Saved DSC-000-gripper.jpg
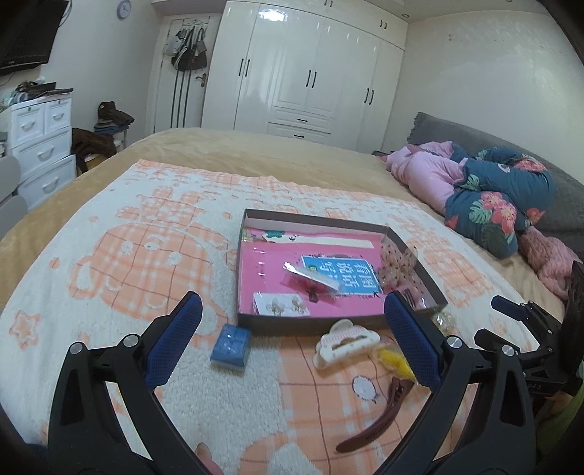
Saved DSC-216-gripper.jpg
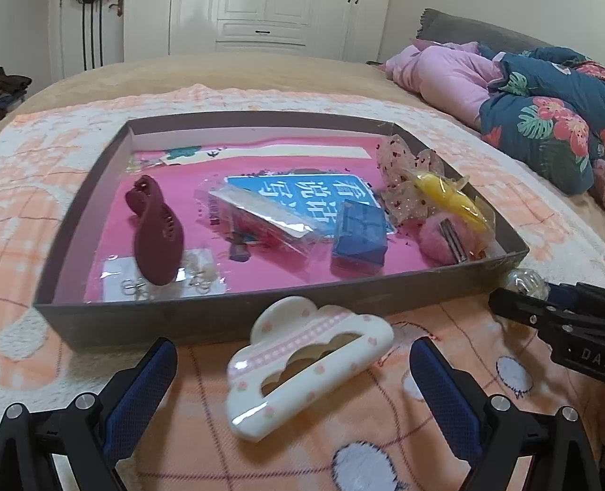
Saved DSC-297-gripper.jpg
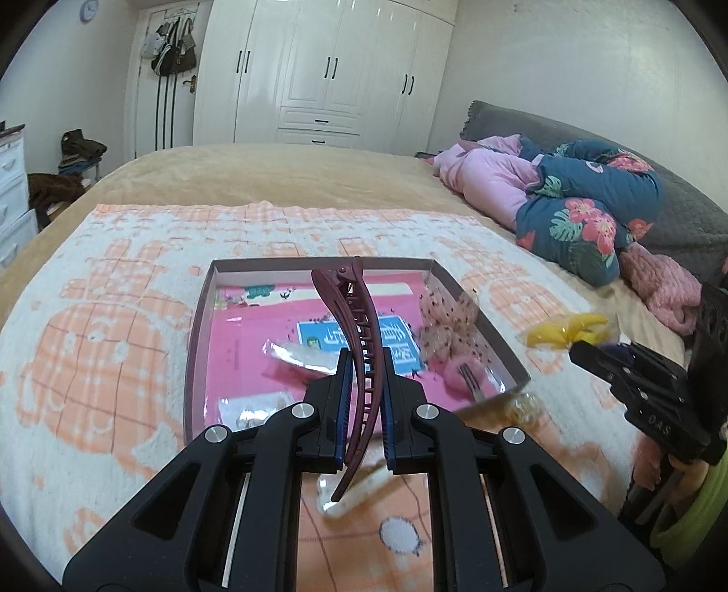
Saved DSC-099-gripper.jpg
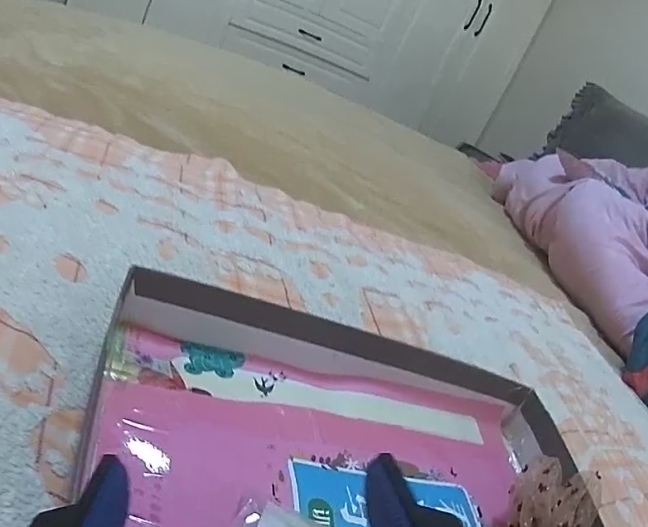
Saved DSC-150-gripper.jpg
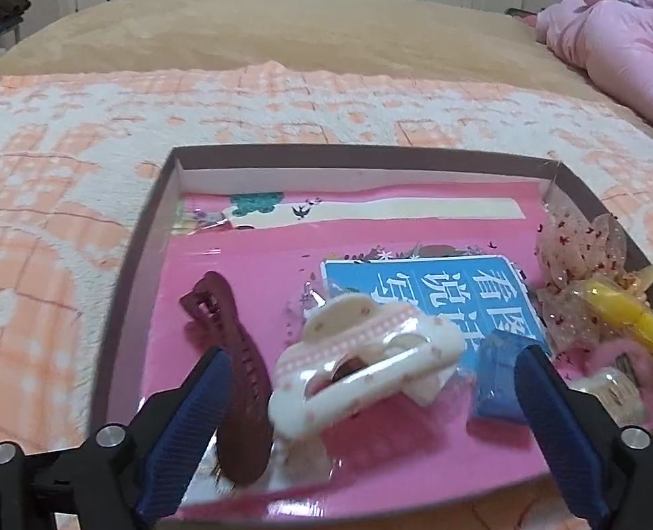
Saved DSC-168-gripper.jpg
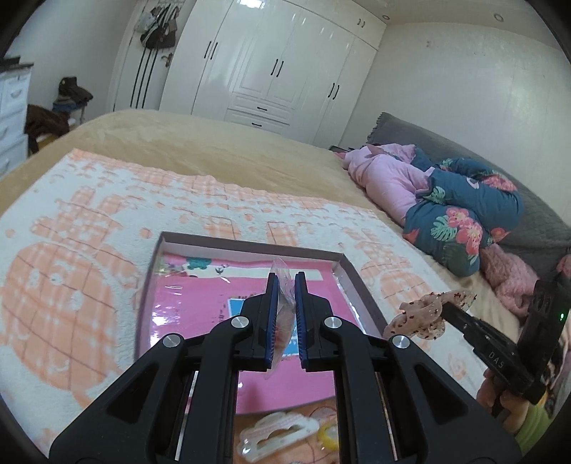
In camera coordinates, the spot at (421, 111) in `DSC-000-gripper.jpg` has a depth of 7 ft.
